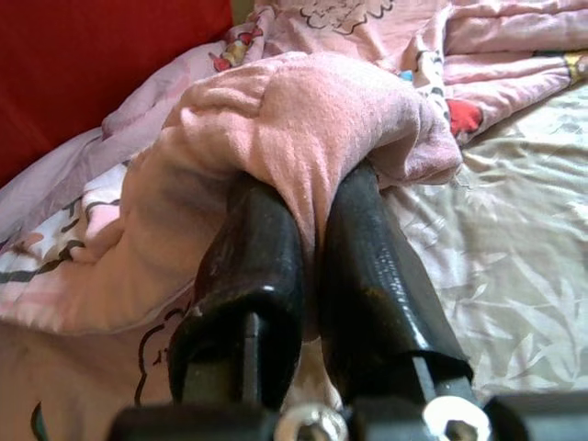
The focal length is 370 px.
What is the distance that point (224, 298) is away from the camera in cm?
6.8

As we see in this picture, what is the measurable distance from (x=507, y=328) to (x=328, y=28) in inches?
19.57

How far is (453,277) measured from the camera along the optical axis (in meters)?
0.346

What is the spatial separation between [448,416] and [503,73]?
517mm

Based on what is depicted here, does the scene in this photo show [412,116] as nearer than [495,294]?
Yes

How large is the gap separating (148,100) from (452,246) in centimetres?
38.4

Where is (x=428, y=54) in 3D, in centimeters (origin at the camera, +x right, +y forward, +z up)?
(16.5, 43.8, 19.6)

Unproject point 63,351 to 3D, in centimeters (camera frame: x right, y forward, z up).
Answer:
(-18.5, 29.4, -10.9)

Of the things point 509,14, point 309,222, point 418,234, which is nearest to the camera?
point 309,222

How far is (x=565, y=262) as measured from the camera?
336 millimetres

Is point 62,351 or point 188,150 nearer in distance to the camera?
point 188,150

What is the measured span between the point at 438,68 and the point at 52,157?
47.1 centimetres

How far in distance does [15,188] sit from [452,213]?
48.0 cm

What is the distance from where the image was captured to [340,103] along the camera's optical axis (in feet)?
0.240

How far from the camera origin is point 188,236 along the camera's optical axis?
0.113 metres

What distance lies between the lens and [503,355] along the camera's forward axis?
0.972 ft

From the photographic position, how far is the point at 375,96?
79 millimetres

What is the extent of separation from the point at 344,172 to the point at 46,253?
1.008 ft

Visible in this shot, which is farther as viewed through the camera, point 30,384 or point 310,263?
point 30,384

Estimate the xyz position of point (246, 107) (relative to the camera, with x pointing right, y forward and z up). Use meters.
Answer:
(-0.010, 0.084, 0.025)

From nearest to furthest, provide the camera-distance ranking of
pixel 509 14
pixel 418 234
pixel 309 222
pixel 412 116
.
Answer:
1. pixel 309 222
2. pixel 412 116
3. pixel 418 234
4. pixel 509 14

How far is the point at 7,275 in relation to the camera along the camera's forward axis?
294 millimetres

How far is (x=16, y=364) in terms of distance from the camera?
292 millimetres
